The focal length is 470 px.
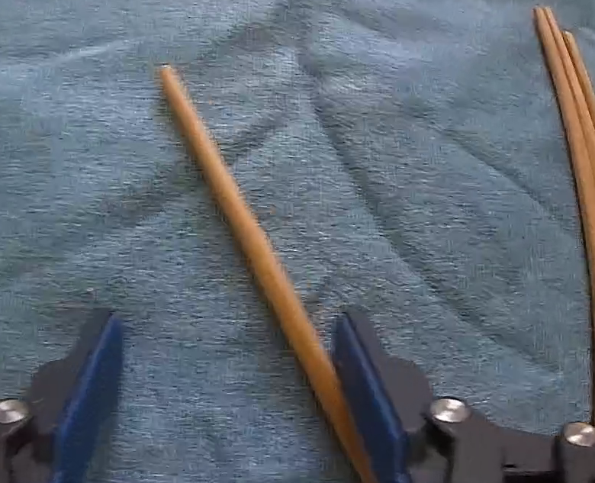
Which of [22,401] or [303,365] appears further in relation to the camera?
[303,365]

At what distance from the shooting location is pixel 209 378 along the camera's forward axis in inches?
4.74

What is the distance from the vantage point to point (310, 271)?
0.132 meters

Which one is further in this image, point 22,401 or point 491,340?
point 491,340

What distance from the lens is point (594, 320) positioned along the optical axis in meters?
0.139

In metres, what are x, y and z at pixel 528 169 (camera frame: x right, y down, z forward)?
(0.083, -0.023, 0.151)

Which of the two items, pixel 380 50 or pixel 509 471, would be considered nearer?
pixel 509 471

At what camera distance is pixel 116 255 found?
125 millimetres

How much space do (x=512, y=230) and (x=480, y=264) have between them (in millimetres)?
18

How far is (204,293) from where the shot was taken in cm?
12.6

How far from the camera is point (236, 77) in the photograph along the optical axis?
0.145 meters

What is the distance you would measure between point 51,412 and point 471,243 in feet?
0.404

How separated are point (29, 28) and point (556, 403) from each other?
227 mm

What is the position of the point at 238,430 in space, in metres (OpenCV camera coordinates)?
(-0.014, 0.051, 0.118)

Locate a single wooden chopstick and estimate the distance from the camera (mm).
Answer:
(233,216), 130 mm

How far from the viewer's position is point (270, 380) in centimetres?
12.3

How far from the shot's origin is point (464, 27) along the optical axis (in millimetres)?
165

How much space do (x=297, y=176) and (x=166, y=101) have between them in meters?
0.048
